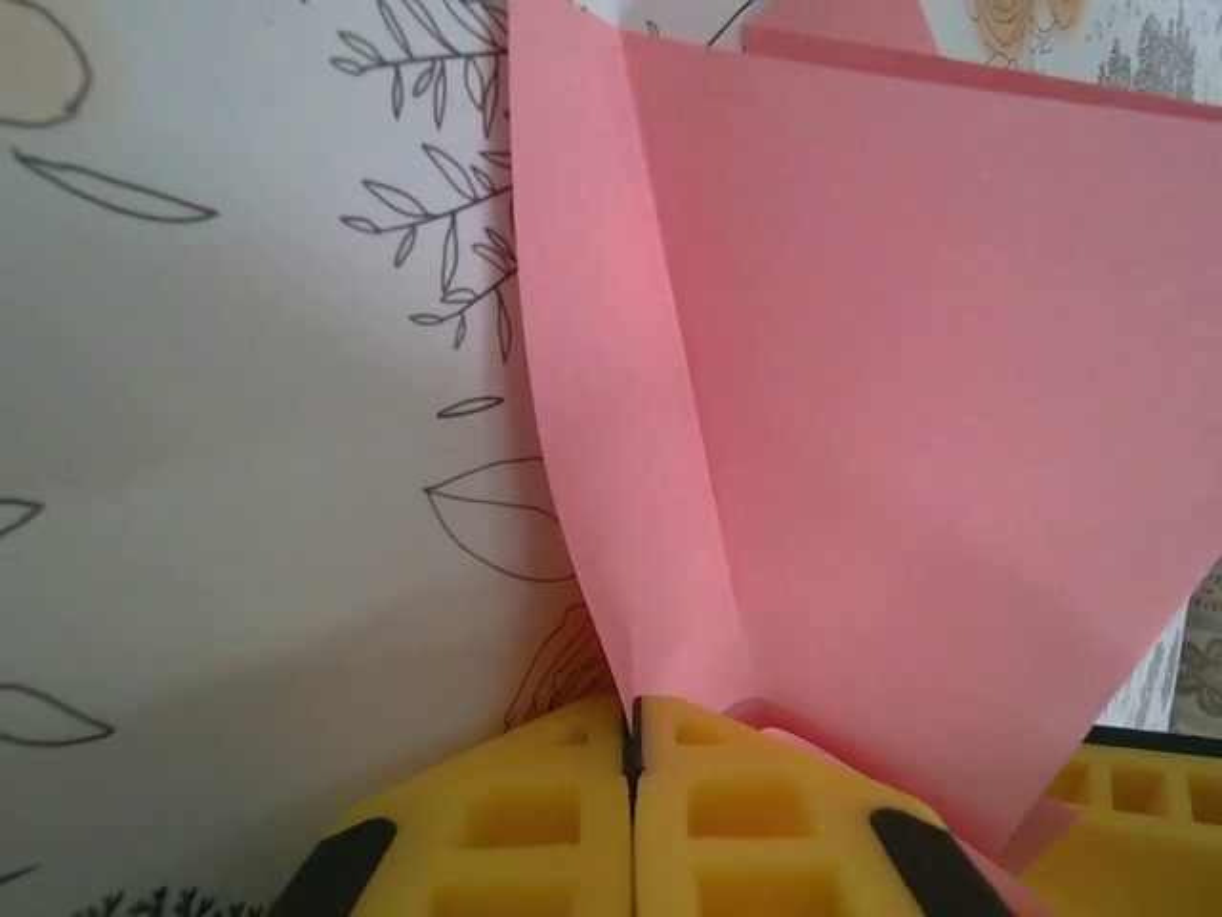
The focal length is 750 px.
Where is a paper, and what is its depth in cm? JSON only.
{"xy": [948, 400], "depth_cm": 9.1}
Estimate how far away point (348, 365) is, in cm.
6.6
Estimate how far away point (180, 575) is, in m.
0.059
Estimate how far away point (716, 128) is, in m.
0.085
